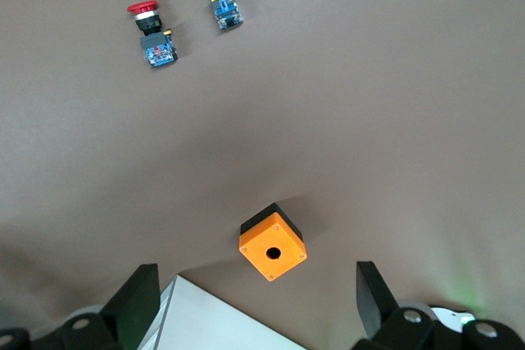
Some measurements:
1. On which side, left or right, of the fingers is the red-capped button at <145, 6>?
Left
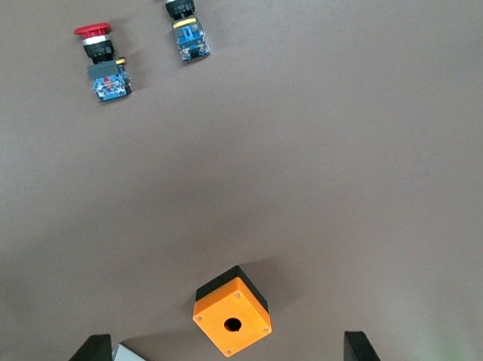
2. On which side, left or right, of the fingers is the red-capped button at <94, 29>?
Left
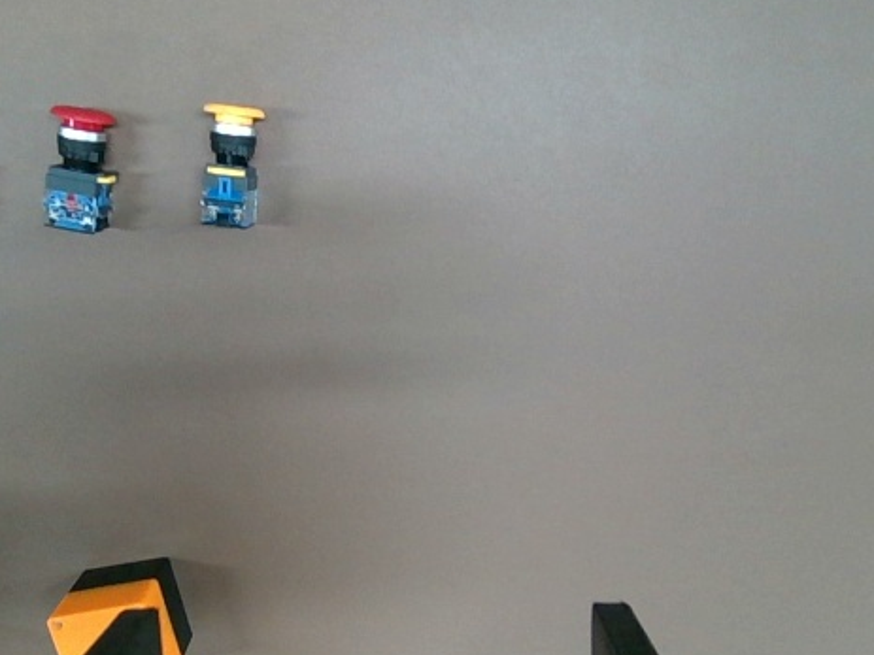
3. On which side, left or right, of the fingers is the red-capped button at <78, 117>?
Left
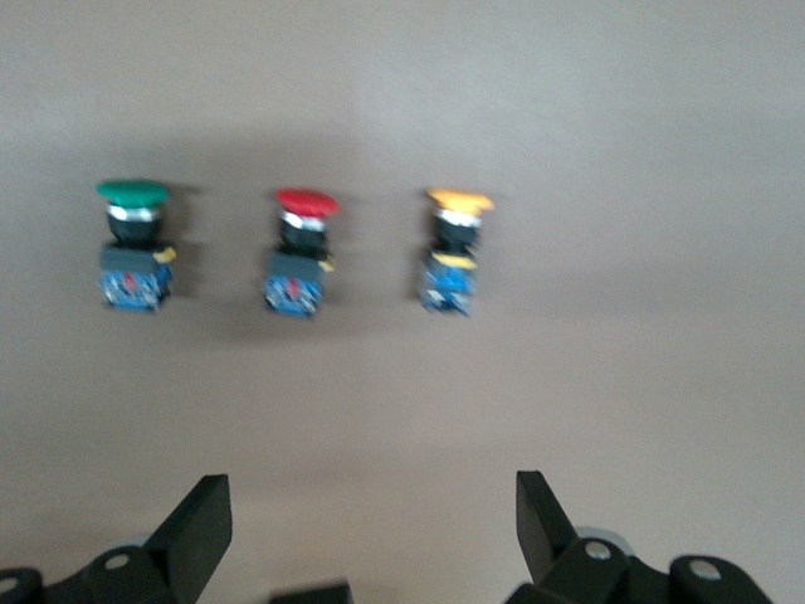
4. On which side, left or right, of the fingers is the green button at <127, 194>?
Left
